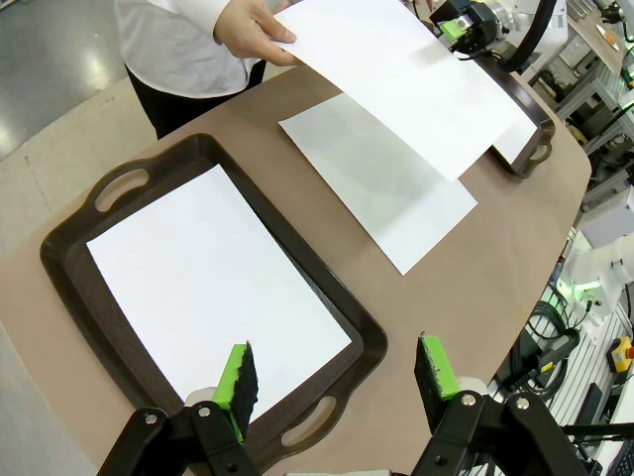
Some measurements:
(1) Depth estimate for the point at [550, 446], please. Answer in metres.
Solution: Approx. 0.069m.
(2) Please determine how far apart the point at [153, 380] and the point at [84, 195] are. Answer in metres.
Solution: Approx. 0.257m.
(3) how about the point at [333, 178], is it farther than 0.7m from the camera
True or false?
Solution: False.
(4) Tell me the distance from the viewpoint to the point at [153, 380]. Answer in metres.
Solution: Approx. 0.369m.
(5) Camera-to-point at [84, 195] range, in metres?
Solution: Approx. 0.409m.
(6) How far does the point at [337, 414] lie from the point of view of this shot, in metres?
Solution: Approx. 0.381m.
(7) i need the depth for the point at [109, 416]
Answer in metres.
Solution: Approx. 0.342m.
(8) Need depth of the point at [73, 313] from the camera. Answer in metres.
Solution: Approx. 0.347m.
